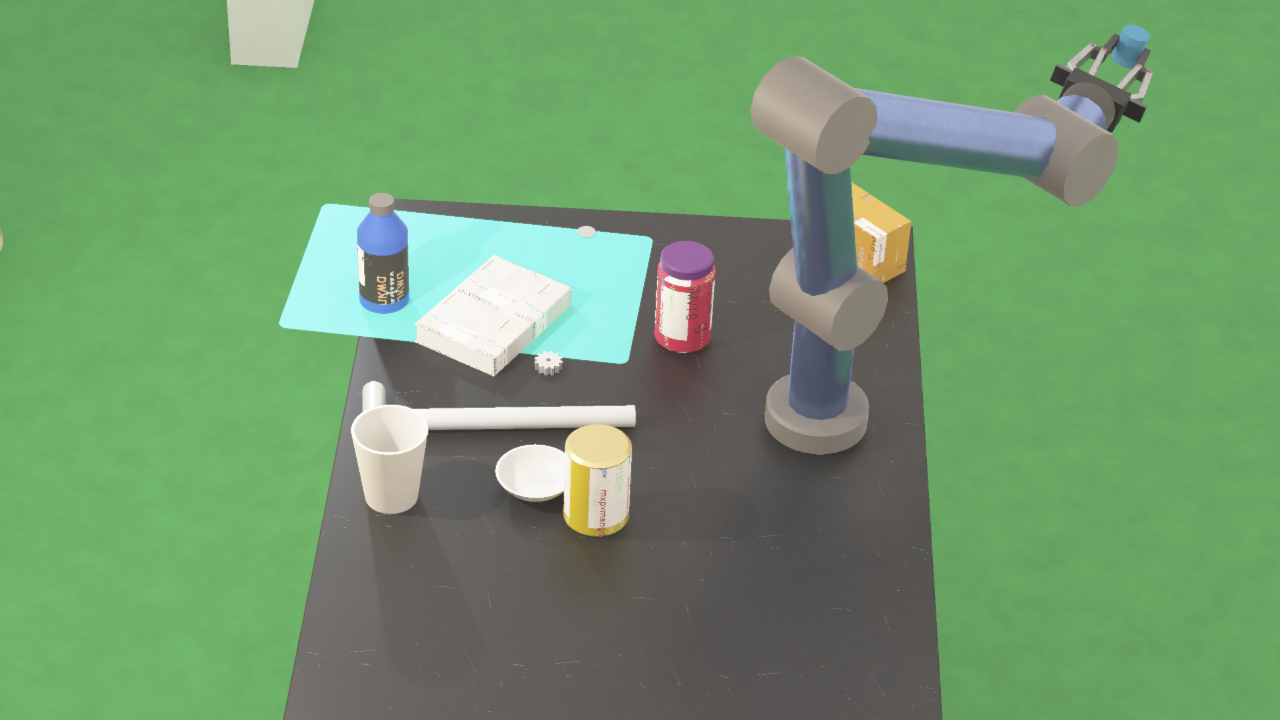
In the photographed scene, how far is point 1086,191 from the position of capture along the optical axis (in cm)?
307.7

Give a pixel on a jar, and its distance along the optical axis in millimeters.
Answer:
[684,297], 3266 millimeters

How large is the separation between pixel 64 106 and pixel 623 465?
7.715ft

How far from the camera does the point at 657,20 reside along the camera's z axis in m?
5.340

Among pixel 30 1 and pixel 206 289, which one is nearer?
pixel 206 289

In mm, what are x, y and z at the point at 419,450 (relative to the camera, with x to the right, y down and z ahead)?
(-246, 101, 3032)

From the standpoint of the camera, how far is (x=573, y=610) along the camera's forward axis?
297.2 centimetres

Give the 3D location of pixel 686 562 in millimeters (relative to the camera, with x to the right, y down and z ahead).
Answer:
(52, 226, 3038)

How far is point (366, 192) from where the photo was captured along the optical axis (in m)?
4.856

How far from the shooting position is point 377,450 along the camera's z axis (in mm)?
3098

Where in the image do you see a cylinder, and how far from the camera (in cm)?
(1130, 45), 327.0 cm

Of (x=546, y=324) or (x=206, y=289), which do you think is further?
(x=206, y=289)

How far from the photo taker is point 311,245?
11.382ft

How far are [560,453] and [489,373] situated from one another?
0.193m

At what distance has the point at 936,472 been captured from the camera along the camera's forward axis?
4.322m

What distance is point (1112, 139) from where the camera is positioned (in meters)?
3.058

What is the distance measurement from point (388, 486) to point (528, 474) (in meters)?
0.177

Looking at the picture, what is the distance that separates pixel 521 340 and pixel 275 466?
1076 mm

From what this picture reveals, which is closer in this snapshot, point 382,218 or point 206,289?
point 382,218
